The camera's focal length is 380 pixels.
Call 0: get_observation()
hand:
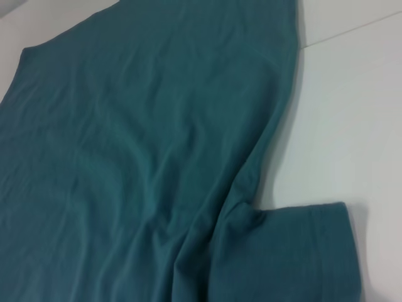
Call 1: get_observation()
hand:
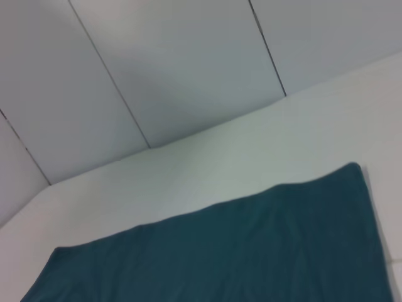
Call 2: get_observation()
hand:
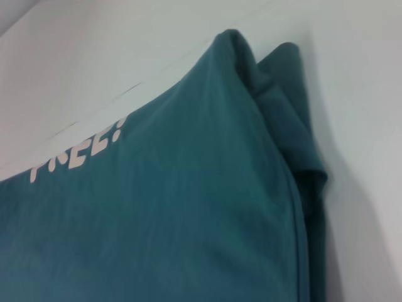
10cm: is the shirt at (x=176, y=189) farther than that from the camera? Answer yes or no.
yes

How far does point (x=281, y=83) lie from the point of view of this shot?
about 30.0cm

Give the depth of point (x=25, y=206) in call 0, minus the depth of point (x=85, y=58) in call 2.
-18.8cm

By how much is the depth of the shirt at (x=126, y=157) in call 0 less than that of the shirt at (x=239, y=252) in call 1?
7.1cm

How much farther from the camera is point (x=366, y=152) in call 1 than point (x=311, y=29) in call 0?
17.6cm

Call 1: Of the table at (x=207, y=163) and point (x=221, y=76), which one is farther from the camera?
point (x=221, y=76)

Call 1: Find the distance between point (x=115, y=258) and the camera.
about 58.3cm

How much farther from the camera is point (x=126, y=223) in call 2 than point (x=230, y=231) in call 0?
7.5cm

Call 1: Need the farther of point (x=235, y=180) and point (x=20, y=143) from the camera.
point (x=20, y=143)

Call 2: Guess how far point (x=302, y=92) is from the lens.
about 28.9cm

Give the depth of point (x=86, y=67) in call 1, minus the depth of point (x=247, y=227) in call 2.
72.9cm

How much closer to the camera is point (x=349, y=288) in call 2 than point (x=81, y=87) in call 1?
80.6cm

